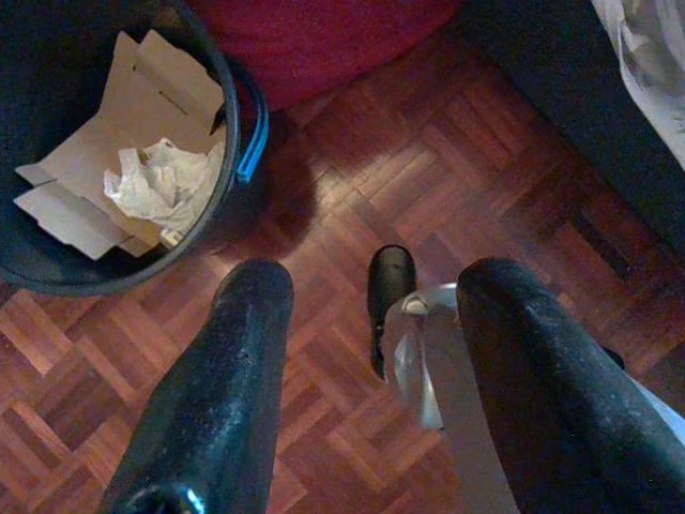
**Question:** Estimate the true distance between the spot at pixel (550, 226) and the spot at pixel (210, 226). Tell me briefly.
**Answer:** Approximately 48.7 centimeters.

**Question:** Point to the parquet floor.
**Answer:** (427, 160)

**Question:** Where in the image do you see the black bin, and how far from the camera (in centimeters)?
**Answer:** (230, 182), 37.2 centimeters

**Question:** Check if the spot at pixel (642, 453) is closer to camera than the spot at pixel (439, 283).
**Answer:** Yes

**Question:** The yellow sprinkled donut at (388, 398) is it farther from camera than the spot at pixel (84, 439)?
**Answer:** I'd need a view that shows the yellow sprinkled donut, and this one doesn't.

